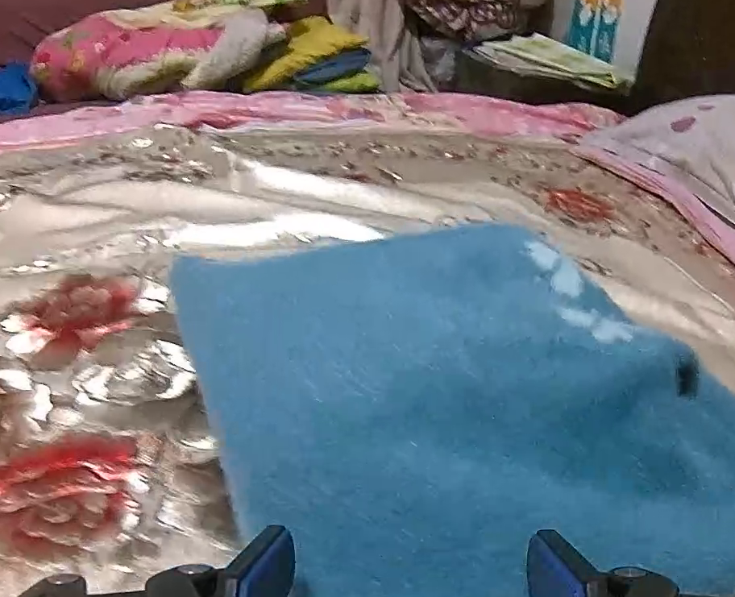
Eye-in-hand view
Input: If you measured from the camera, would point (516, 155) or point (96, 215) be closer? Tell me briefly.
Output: Point (96, 215) sits closer.
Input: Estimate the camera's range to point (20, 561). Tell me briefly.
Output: It's roughly 0.204 m from the lens.
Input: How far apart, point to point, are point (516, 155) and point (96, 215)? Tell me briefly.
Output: Looks like 0.566 m.
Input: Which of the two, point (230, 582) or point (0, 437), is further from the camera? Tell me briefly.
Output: Point (0, 437) is further.
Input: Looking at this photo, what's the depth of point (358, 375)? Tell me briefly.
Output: The depth is 0.207 m.
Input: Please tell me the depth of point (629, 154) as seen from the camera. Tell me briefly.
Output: It's about 0.805 m away.
